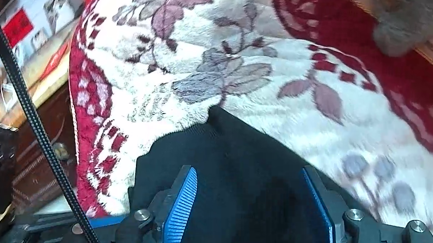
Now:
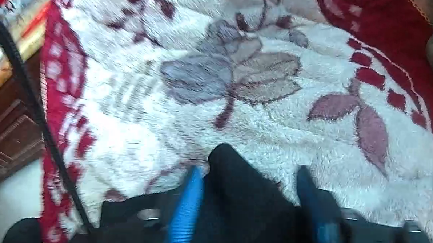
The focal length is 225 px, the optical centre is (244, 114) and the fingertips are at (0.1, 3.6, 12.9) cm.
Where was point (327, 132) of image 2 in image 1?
[292, 103]
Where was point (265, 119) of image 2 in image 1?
[248, 102]
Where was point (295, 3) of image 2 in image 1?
[265, 27]
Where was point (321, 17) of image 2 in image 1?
[286, 34]
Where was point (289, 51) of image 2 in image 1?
[263, 61]
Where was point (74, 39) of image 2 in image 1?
[99, 72]
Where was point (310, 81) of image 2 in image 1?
[278, 76]
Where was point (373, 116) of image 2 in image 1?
[327, 89]
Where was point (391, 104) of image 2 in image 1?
[342, 80]
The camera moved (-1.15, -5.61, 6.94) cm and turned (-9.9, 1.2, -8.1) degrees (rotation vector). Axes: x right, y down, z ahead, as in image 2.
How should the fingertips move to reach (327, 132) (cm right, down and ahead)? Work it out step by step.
Same point in image 1: (292, 103)
Lens distortion: small
With the camera's turn undone = (292, 103) rotated by (9.9, -1.2, 8.1) degrees = (292, 70)
Shift in y = 70 - 132 = -62 px
Pixels from centre = 70 - 114 = -44 px
Depth = (focal length * move down - pixels from centre * move ahead) / shift = (225 * (-5.61) - (-44) * 6.94) / (-62) = (-1262.25 - (-305.36)) / (-62) = -956.89 / (-62) = 15.4 cm
Right of the camera: about 6.0 cm
Down from the camera: about 1.3 cm
From the fingertips = (right, down, depth) - fingertips = (6.0, 1.3, 15.4) - (0.1, 3.6, 12.9) = (5.9, -2.3, 2.5) cm
Between the fingers? no
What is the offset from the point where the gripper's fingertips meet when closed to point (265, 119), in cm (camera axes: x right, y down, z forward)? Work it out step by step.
Same point in image 1: (248, 102)
Lens distortion: small
With the camera's turn undone = (248, 102) rotated by (9.9, -1.2, 8.1) degrees = (248, 63)
Shift in y = 63 - 119 = -56 px
Pixels from centre = 63 - 114 = -51 px
Depth = (focal length * move down - pixels from centre * move ahead) / shift = (225 * (-5.61) - (-51) * 6.94) / (-56) = (-1262.25 - (-353.94)) / (-56) = -908.31 / (-56) = 16.2 cm
Right of the camera = (x - centre x) * depth / focal length = (265 - 244) * 16.2 / 225 = 1.5 cm
Down from the camera = (y - centre y) * depth / focal length = (119 - 114) * 16.2 / 225 = 0.4 cm
From the fingertips = (right, down, depth) - fingertips = (1.5, 0.4, 16.2) - (0.1, 3.6, 12.9) = (1.4, -3.2, 3.3) cm
Between the fingers? no
